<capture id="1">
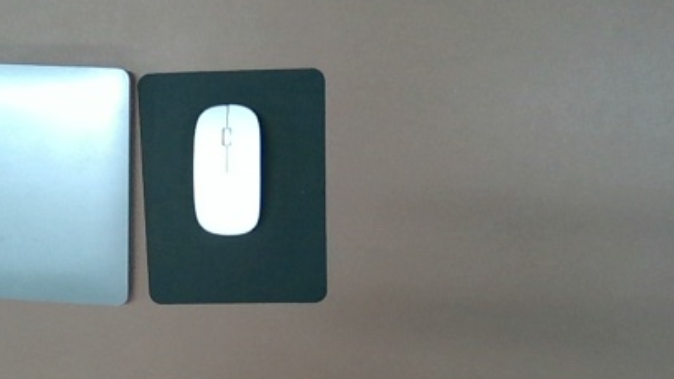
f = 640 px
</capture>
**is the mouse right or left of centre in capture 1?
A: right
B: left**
B

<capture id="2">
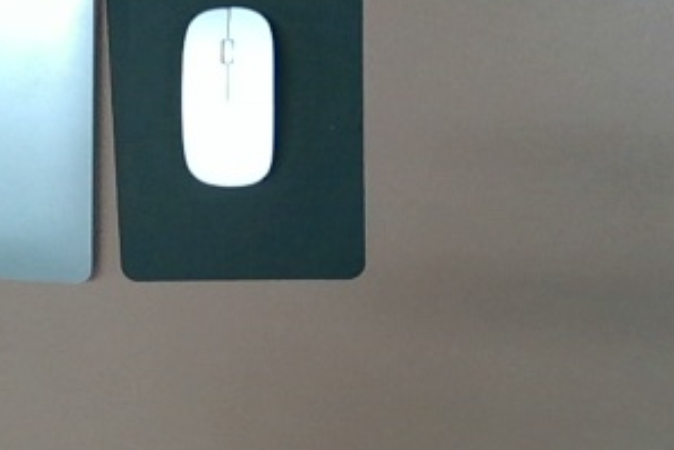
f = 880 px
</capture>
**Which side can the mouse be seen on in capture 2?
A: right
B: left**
B

